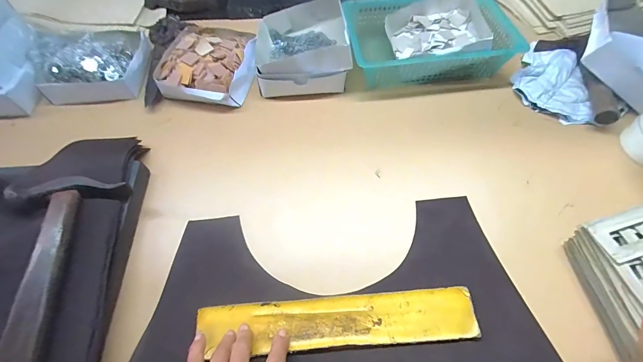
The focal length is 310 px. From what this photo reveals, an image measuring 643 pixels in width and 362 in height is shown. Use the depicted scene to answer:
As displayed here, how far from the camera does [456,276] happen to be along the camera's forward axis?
0.32 metres

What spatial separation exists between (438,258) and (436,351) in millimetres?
91

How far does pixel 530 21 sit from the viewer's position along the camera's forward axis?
55.6 centimetres

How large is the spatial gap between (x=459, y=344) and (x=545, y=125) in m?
0.33

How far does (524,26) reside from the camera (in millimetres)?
554

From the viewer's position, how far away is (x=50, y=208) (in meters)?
0.32

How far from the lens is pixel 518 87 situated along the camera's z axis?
46.3cm

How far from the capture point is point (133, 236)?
0.36 m

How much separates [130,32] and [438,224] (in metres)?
0.57

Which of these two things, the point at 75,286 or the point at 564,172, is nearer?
the point at 75,286

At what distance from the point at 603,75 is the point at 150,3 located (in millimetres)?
755

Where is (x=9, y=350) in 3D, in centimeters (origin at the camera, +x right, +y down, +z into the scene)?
(-25.3, 13.7, 25.0)

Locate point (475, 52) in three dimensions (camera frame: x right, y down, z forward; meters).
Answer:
(0.217, -0.181, 0.434)

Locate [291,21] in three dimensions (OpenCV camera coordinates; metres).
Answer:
(-0.049, -0.261, 0.507)

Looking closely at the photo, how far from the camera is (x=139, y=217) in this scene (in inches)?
14.55

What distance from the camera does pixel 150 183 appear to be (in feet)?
1.30

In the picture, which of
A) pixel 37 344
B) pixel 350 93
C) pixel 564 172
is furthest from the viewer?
pixel 350 93

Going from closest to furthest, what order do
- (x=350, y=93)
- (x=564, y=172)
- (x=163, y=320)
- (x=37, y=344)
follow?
(x=37, y=344)
(x=163, y=320)
(x=564, y=172)
(x=350, y=93)

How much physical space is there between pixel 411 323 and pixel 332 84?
328 millimetres

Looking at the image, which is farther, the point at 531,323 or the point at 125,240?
the point at 125,240

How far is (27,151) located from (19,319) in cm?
47.2

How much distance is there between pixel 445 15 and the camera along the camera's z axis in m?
0.50

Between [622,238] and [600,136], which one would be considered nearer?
[622,238]
